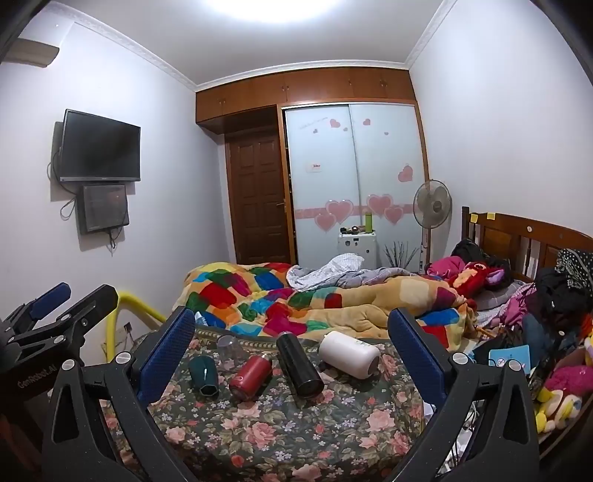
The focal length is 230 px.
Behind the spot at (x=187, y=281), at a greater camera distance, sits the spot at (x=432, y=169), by 0.7 metres.
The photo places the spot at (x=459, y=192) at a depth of 1.5 metres.
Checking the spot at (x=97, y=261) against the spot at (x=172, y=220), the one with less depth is the spot at (x=97, y=261).
